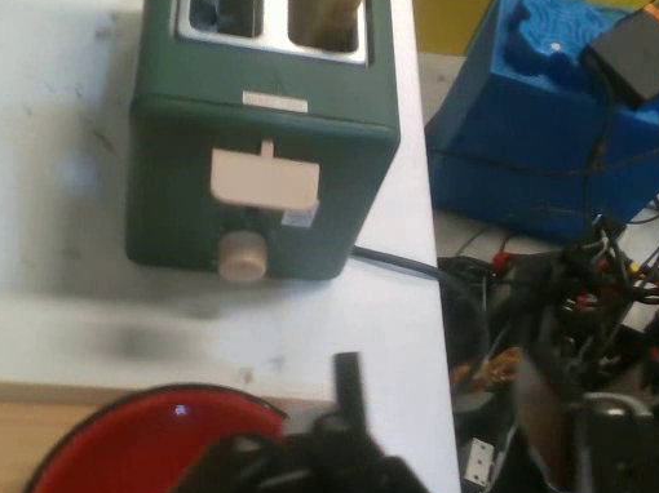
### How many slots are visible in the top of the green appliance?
Two

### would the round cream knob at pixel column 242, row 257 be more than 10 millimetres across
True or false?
true

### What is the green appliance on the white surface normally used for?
It is normally used for browning slices of bread with heat.

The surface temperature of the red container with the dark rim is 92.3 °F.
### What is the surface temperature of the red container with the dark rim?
92.3 °F

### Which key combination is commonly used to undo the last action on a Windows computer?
Ctrl + Z

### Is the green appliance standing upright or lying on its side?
Standing upright

